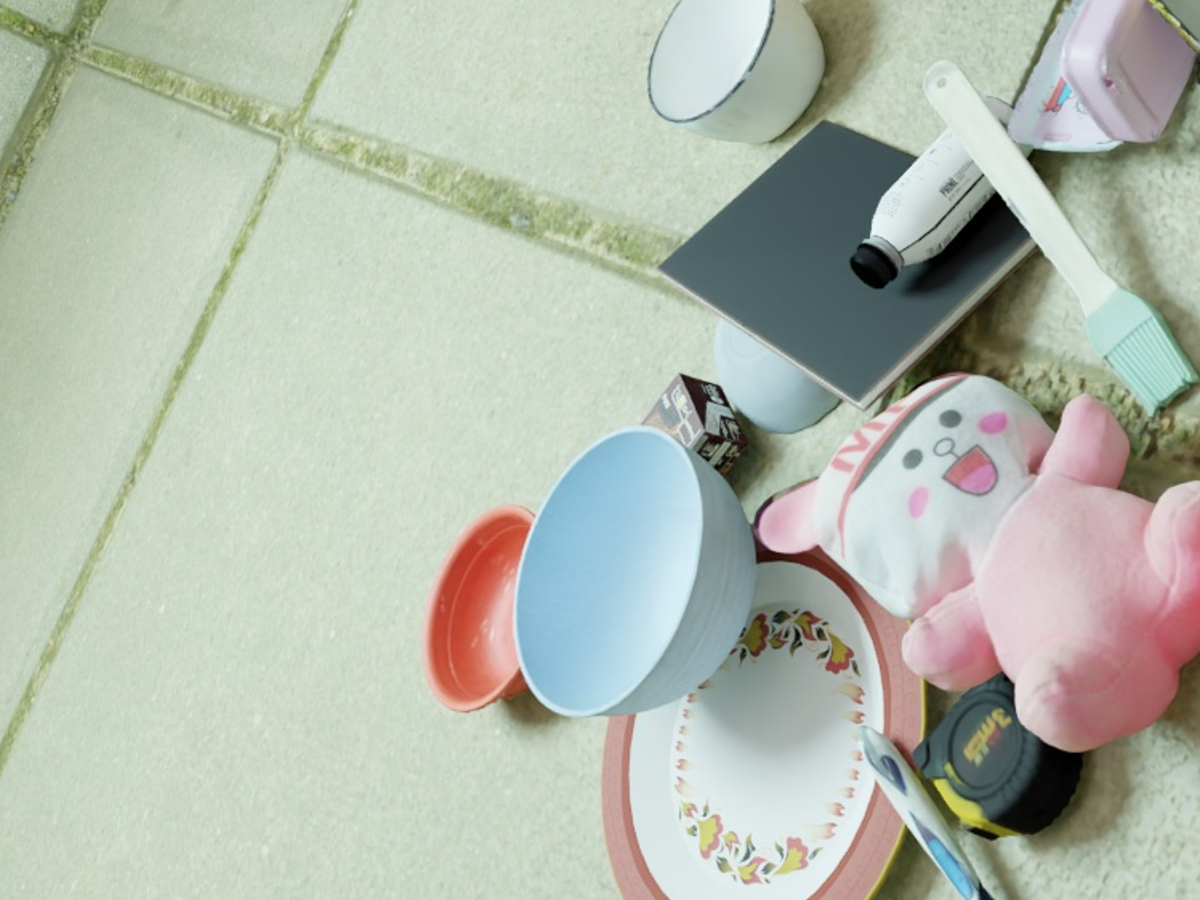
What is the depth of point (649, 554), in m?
0.734
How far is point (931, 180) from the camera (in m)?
0.732
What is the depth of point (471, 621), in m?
0.899
